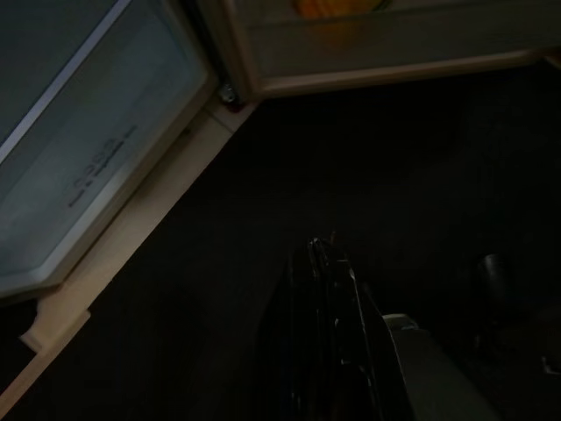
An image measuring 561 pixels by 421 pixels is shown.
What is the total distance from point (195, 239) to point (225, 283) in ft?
0.313

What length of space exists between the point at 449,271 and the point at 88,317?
0.638m

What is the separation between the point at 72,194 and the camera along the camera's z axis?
51.8cm

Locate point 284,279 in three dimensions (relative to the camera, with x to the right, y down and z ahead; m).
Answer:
(0.000, 0.017, 0.087)

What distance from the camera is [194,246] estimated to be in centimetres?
63.8

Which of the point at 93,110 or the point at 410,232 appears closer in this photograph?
the point at 93,110

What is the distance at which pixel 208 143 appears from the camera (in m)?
0.648

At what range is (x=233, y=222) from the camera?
640 millimetres

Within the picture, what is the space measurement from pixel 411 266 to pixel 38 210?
0.582 m

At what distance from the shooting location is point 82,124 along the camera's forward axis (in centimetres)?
44.6

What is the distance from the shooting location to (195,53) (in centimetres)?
52.3

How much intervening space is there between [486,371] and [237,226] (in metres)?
0.490

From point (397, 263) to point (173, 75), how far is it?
0.475 metres

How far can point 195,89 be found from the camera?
584mm

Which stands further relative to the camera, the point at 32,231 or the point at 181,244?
the point at 181,244

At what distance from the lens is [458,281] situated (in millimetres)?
618

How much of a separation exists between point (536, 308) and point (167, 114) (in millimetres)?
694

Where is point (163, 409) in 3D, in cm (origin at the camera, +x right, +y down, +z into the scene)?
(-21.0, 34.7, 62.1)

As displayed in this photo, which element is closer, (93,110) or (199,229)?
(93,110)

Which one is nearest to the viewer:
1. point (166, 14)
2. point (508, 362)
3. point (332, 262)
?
point (332, 262)

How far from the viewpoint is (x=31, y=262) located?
0.544 metres

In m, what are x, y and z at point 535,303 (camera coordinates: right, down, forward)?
(0.428, 0.161, 0.609)

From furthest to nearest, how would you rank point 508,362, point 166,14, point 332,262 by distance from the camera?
point 508,362, point 166,14, point 332,262
